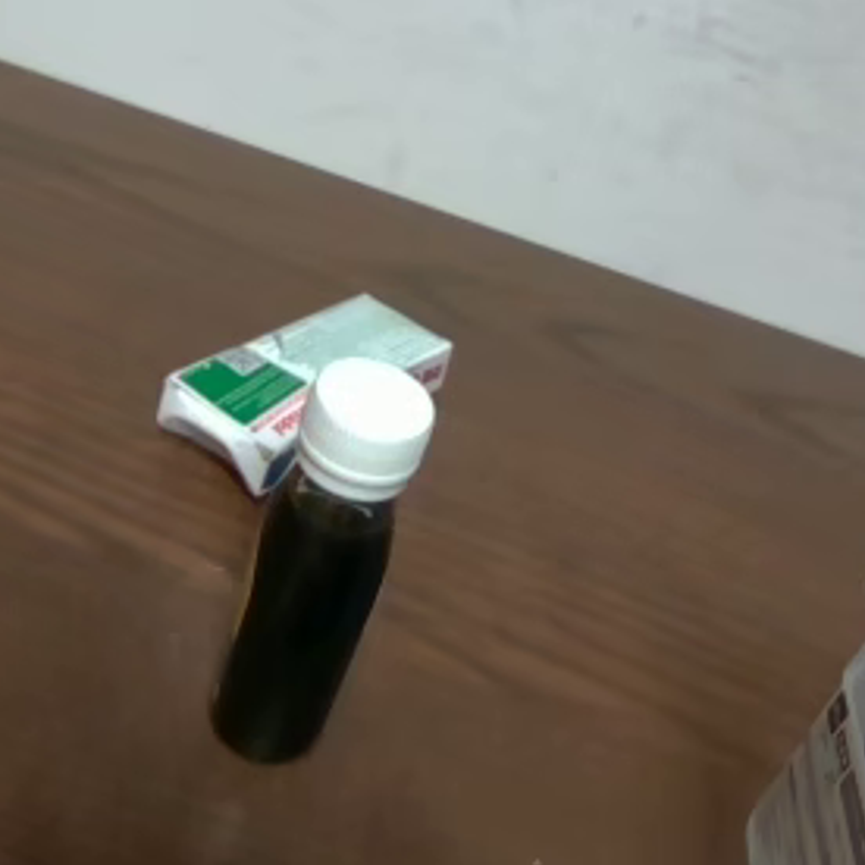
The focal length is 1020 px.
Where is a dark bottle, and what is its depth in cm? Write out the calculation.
Location: (368, 418)
Endpoints: (260, 542), (379, 581)
Size in the image = √((379 - 260)² + (581 - 542)²) = 125 px
Actual size ≈ 3.1 cm
Distance = focal length × actual size / size in the image = 1020 × 3.1 / 125 = 25.3 cm
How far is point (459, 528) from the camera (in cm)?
38.3
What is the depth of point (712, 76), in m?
0.554
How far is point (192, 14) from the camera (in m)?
0.593
